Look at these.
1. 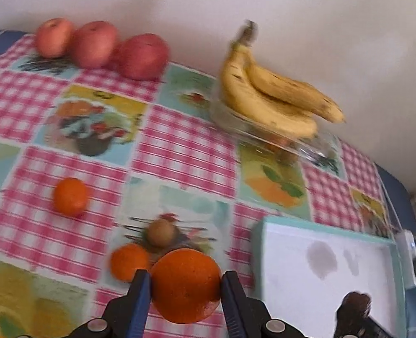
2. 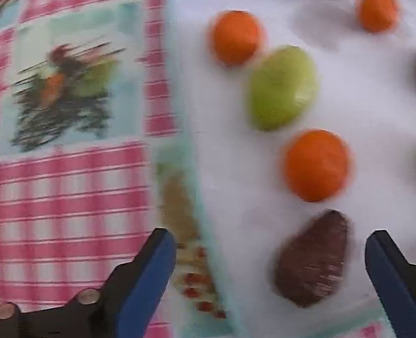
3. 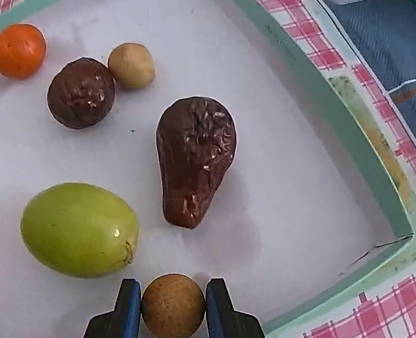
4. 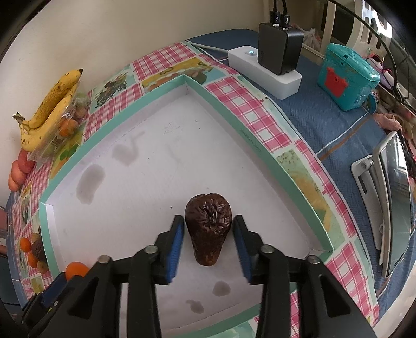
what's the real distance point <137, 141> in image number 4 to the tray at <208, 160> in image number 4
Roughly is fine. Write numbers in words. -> Nine centimetres
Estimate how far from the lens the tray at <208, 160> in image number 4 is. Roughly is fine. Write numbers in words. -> Fifteen centimetres
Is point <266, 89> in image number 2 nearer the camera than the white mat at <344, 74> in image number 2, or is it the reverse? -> Point <266, 89> in image number 2
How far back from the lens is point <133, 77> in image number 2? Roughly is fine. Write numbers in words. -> Twenty-one centimetres
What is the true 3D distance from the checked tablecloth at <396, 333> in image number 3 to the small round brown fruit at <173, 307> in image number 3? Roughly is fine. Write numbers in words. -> Eleven centimetres
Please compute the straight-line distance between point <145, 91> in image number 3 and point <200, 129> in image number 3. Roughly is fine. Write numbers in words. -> Six centimetres
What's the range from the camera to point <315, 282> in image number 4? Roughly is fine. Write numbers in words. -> Five centimetres
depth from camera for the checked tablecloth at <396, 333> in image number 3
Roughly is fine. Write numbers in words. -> Twelve centimetres
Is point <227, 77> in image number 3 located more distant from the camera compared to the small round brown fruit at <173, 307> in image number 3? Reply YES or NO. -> YES
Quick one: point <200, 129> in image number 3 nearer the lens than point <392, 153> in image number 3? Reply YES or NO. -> YES
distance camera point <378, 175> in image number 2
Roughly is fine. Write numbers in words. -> Eighteen centimetres
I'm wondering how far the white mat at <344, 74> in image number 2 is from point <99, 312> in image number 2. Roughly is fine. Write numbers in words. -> Twenty centimetres
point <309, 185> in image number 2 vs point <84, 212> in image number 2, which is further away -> Point <84, 212> in image number 2
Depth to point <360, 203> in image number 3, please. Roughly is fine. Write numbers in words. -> Fourteen centimetres
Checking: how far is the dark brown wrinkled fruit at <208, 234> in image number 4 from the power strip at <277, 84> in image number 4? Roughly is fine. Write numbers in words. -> Nineteen centimetres
